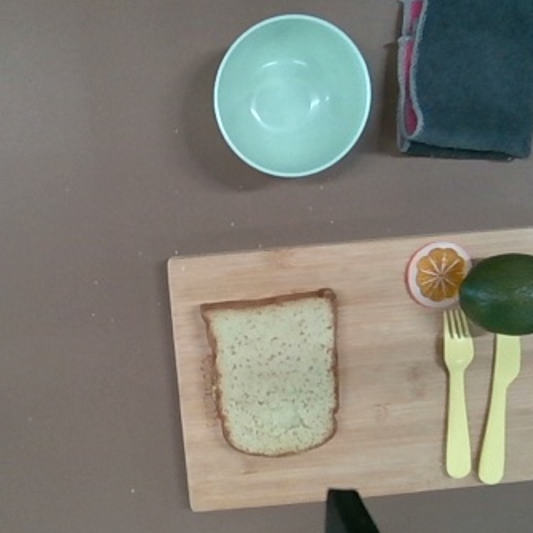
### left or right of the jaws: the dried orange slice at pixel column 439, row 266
right

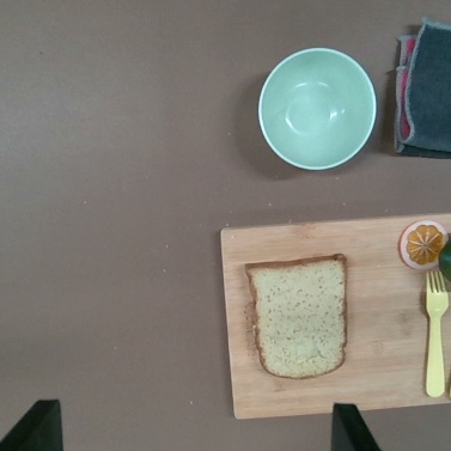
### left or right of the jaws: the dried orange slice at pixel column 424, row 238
right

